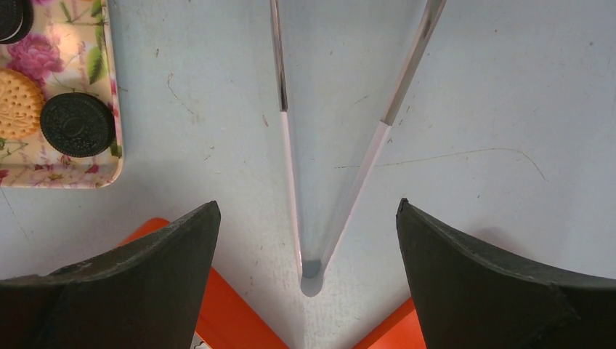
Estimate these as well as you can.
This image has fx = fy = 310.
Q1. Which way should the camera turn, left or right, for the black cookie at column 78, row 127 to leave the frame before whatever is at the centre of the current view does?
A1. right

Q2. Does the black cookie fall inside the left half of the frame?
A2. yes

